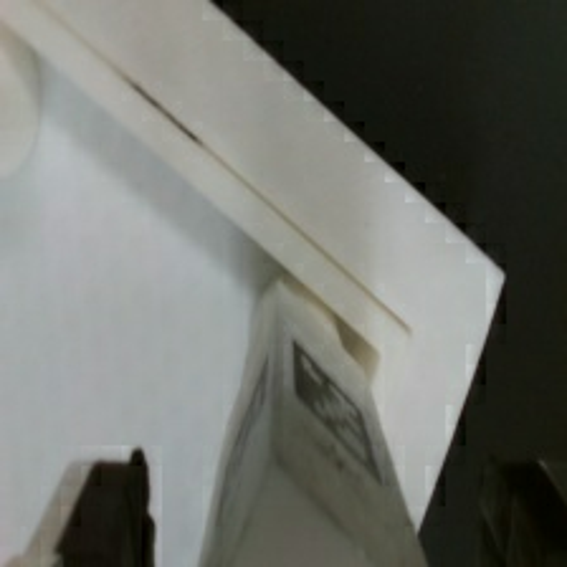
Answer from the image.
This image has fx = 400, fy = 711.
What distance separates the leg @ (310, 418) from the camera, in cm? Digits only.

7.2

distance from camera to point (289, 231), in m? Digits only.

0.114

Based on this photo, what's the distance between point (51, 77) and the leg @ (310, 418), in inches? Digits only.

4.5

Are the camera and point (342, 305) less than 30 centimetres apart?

yes

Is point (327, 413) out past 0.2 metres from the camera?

no

